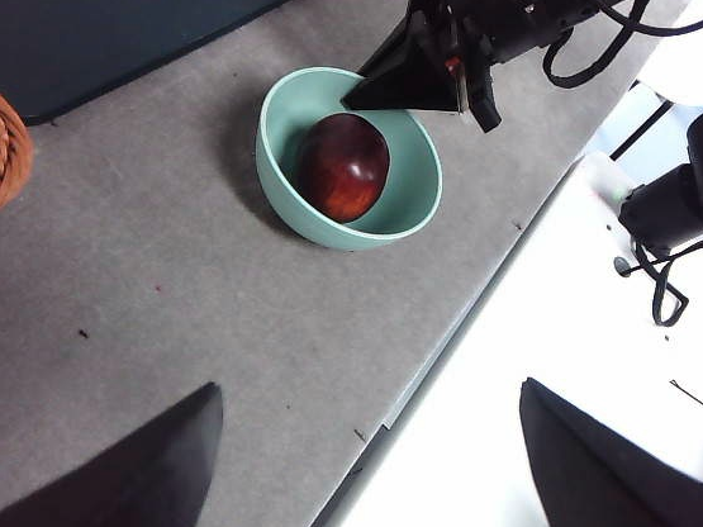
Operator: Checking: how far is the bowl at (404, 213) from the plum at (341, 164), in cm?
Robot: 6.1 cm
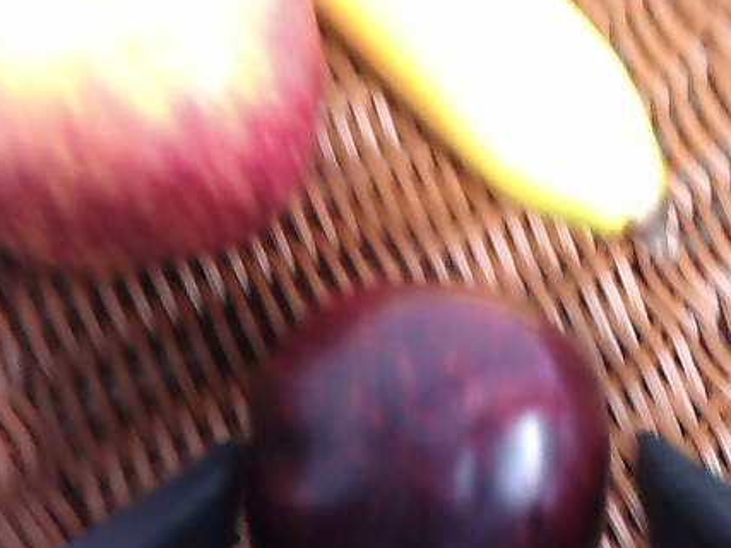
Operator: Checking: how far is the red-yellow apple at (96, 48) from the banana at (464, 48), in cm?
Robot: 6.6 cm
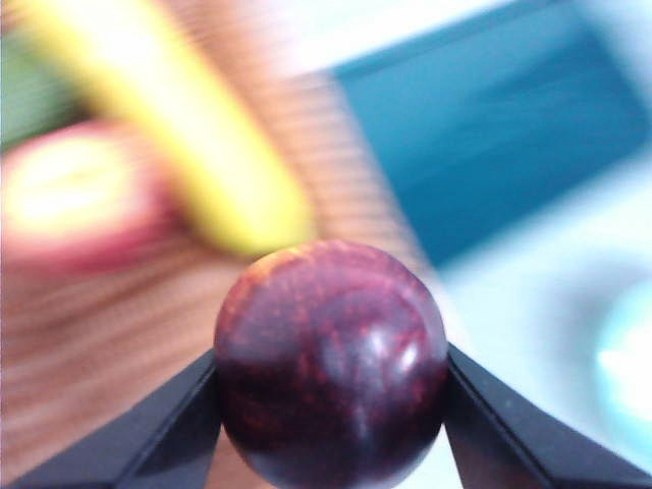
Operator: Checking: how far is the plum at (331, 367) from the spot at pixel (144, 53), in cm?
Robot: 21.2 cm
